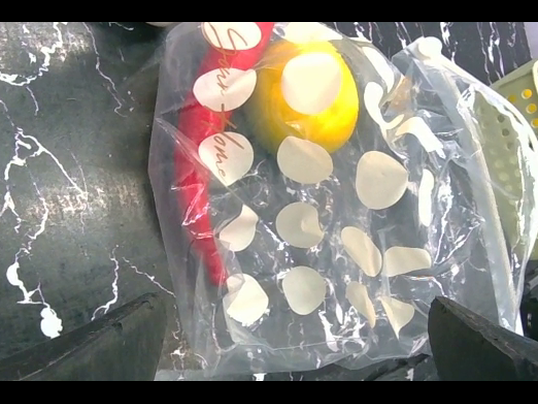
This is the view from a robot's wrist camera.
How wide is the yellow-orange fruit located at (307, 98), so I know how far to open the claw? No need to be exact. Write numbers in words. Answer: fifty-one millimetres
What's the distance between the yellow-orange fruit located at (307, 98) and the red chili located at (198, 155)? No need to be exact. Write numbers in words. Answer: fifty-eight millimetres
